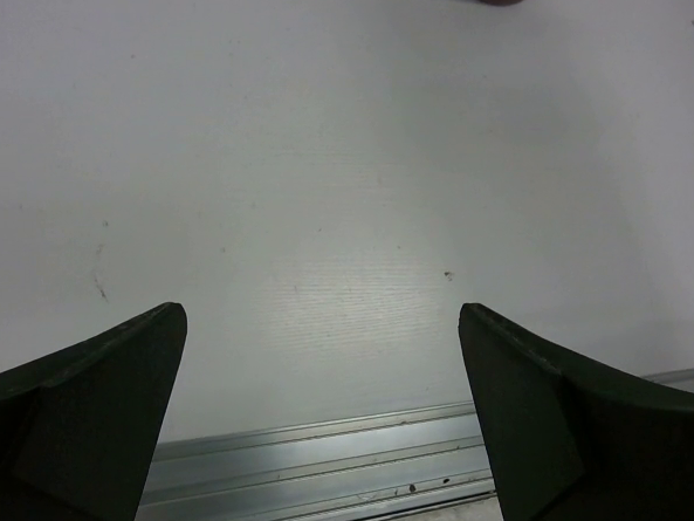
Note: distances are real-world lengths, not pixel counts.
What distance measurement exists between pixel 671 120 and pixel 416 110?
0.346 m

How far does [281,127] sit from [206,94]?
0.232 ft

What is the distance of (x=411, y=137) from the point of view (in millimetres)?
449

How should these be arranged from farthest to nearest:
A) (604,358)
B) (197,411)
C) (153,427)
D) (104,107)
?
(604,358)
(104,107)
(197,411)
(153,427)

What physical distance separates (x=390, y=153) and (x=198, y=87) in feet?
0.603

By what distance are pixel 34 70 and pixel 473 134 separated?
0.399 meters

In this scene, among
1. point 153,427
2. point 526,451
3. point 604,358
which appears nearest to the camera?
point 526,451

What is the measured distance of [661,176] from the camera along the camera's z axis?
0.537 meters

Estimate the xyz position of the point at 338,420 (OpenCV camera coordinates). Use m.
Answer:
(-0.007, 0.130, 0.370)

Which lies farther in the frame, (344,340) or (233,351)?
(344,340)

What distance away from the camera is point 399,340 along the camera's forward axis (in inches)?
15.74

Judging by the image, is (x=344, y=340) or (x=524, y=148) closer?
(x=344, y=340)

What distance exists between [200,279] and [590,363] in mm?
318

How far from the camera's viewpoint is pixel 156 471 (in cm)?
32.6

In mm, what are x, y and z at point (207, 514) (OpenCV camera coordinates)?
(-102, 186, 330)

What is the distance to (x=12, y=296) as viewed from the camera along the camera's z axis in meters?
0.323

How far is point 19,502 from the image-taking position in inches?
2.90

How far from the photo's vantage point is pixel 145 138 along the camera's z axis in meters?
0.375

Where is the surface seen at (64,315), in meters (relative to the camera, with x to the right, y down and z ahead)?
(-0.208, 0.041, 0.330)

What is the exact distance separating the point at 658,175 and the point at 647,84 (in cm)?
12.1

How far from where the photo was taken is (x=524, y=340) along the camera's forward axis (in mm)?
107

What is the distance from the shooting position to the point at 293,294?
1.252 feet

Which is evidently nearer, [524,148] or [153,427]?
[153,427]
